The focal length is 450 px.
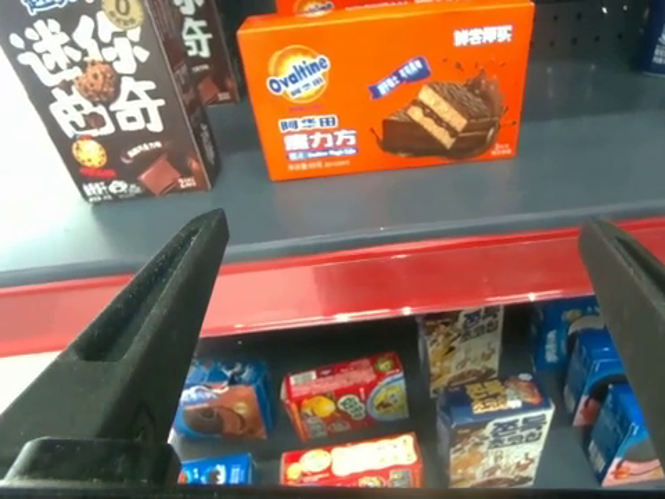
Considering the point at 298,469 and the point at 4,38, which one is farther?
the point at 298,469

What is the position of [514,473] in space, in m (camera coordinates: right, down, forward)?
(0.214, 0.262, 0.511)

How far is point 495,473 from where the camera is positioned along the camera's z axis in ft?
1.66

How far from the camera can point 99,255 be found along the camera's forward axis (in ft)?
0.94

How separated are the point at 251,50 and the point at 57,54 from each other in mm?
110

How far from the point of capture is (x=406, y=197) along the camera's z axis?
0.957 feet

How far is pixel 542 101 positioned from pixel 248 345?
1.652ft

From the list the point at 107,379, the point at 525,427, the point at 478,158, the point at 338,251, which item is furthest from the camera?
the point at 525,427

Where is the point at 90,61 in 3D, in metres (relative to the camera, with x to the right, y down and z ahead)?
(-0.139, -0.108, 0.275)

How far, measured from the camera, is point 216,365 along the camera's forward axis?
24.60 inches

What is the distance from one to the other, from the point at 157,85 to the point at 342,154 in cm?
12.2

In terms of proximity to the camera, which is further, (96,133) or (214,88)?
(214,88)

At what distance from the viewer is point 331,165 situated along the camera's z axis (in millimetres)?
321

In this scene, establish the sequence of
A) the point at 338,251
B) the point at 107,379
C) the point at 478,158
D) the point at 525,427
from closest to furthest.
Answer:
the point at 107,379 → the point at 338,251 → the point at 478,158 → the point at 525,427

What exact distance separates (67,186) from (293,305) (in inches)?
8.66

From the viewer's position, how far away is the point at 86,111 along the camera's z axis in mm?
294

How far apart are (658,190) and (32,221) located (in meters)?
0.41

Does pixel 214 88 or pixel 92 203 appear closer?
pixel 92 203

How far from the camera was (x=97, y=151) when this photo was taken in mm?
311

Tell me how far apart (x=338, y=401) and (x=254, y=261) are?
1.253ft

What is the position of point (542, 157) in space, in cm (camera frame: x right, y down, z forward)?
(15.0, -6.6, 31.4)

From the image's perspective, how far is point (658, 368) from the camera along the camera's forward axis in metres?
0.09

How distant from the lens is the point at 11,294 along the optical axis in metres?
0.28
